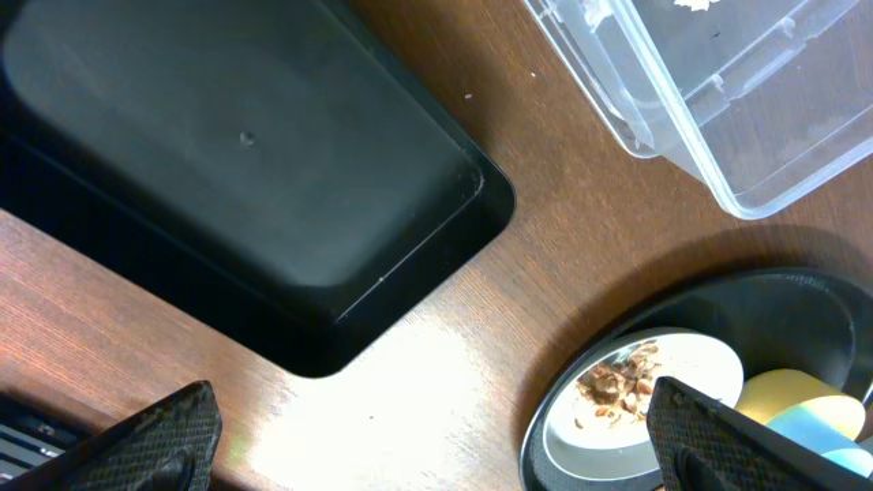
Q: What's the distance from the claw tips to the black tray @ [235, 154]? Report lengths in cm. Roughly is fine. Write numbers in words.
A: Twenty-two centimetres
